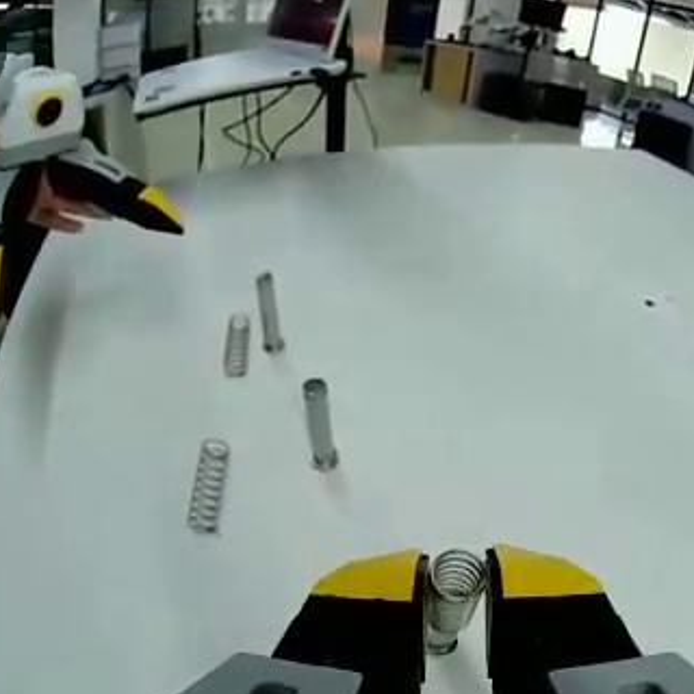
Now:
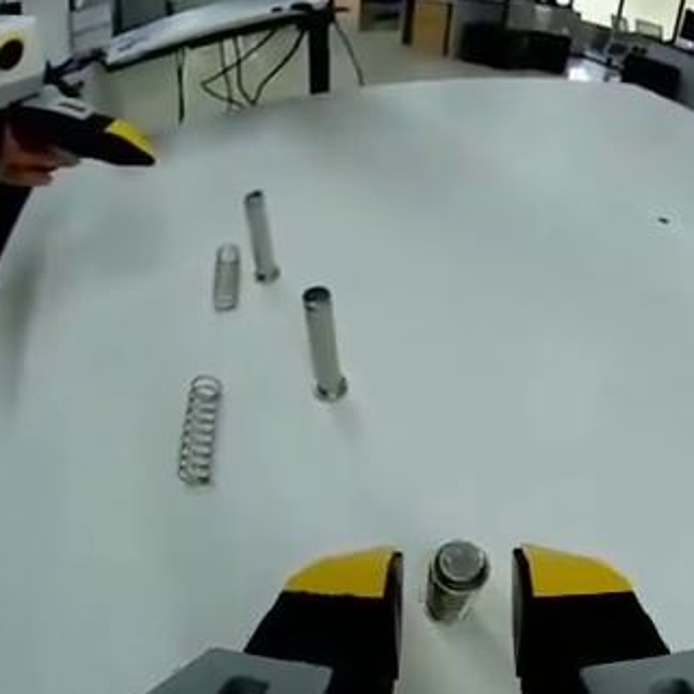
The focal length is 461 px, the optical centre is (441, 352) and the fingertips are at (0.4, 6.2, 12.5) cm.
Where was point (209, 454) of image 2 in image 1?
[216, 507]
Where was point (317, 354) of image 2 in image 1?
[314, 431]
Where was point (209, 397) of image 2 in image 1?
[217, 458]
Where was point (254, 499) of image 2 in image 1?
[255, 548]
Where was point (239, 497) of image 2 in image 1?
[241, 546]
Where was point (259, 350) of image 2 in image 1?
[264, 415]
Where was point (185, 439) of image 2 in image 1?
[195, 493]
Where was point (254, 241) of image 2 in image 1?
[264, 316]
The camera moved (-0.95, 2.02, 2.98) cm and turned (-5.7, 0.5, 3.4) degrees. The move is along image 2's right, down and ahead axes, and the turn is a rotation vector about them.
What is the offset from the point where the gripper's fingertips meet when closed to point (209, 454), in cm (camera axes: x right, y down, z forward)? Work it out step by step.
In image 1: (216, 507)
Lens distortion: too large to triangulate
Depth by eye ≈ 18.1 cm
Right of the camera ≈ -10.2 cm
Down from the camera ≈ 4.5 cm
From the fingertips = (right, down, depth) − fingertips = (-10.2, 4.5, 18.1) − (0.4, 6.2, 12.5) = (-10.6, -1.7, 5.6) cm
Between the fingers? no
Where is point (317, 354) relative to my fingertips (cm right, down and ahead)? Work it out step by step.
In image 1: (314, 431)
Lens distortion: too large to triangulate
Depth by eye ≈ 19.5 cm
Right of the camera ≈ -5.4 cm
Down from the camera ≈ 0.1 cm
From the fingertips = (right, down, depth) − fingertips = (-5.4, 0.1, 19.5) − (0.4, 6.2, 12.5) = (-5.8, -6.1, 7.0) cm
Between the fingers? no
